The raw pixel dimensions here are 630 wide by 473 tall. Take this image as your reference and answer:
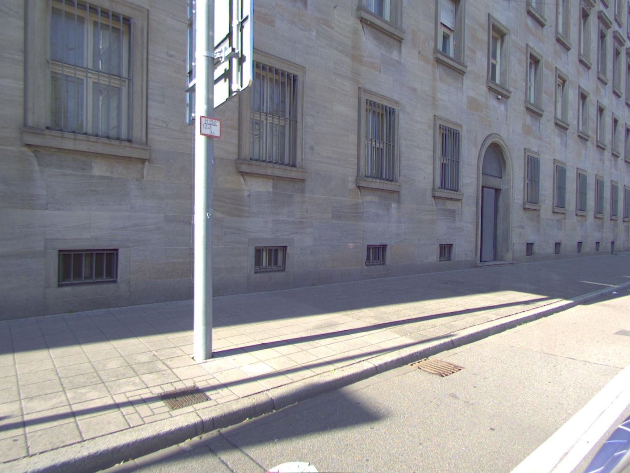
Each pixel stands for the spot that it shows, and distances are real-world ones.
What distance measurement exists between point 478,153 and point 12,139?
13.0m

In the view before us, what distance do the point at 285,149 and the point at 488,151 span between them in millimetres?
9620

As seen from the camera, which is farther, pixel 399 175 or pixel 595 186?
pixel 595 186

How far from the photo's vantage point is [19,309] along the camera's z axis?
5468 millimetres

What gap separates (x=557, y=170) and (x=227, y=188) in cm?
1715

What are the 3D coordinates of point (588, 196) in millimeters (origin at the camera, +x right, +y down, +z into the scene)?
(14853, -2078, 21123)

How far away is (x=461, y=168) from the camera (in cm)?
1282

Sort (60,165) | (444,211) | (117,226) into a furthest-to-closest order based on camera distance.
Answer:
(444,211) > (117,226) > (60,165)

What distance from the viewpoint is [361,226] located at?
9.90m

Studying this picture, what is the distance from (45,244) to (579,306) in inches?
391

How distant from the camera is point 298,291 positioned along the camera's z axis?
807cm

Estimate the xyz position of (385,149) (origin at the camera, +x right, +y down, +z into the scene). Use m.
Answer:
(1.96, -2.33, 10.86)

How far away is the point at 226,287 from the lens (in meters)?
7.52

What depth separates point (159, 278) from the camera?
671 cm

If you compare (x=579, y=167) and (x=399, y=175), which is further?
(x=579, y=167)

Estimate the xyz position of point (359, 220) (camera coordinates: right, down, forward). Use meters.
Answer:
(1.13, -0.37, 9.84)

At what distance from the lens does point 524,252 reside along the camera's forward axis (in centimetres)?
1616

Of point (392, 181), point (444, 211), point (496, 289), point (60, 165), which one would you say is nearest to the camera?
point (60, 165)

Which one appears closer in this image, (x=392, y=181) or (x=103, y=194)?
(x=103, y=194)

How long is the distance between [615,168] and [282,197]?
26022 millimetres

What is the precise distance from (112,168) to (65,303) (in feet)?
6.80

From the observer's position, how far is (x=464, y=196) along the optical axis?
42.2 ft

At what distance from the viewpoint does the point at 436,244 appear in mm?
12058
